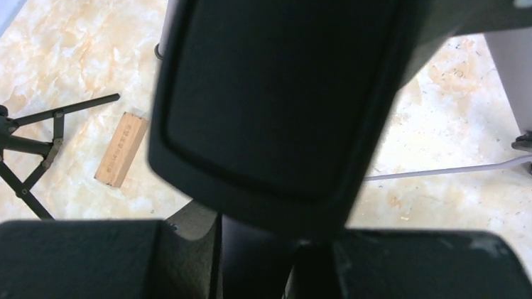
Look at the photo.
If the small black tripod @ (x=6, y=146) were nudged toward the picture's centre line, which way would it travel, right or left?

right

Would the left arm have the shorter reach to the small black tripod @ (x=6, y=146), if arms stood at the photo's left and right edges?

yes

